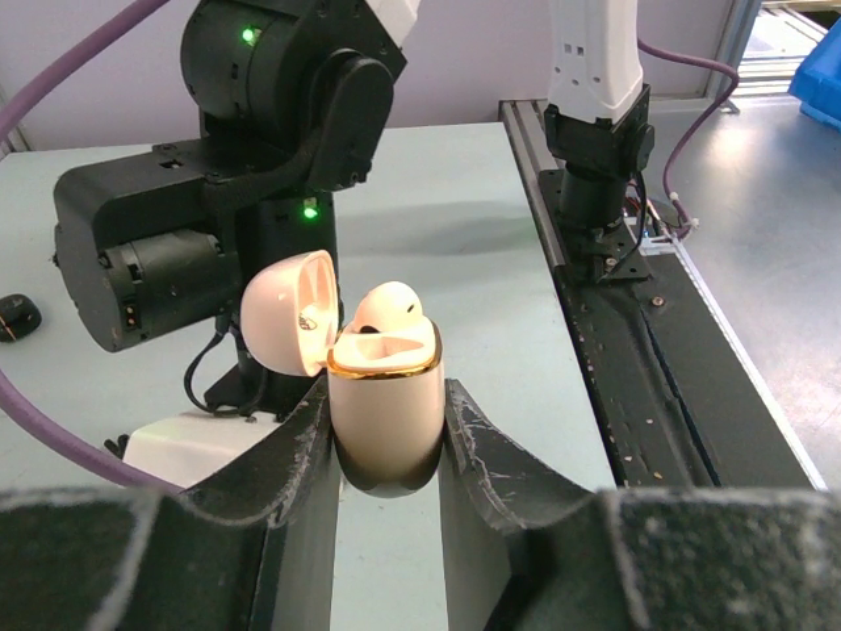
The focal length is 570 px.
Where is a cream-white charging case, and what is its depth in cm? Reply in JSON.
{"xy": [383, 364], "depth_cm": 10.2}
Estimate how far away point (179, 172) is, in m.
0.219
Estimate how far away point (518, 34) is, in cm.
75.3
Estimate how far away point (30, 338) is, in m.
0.516
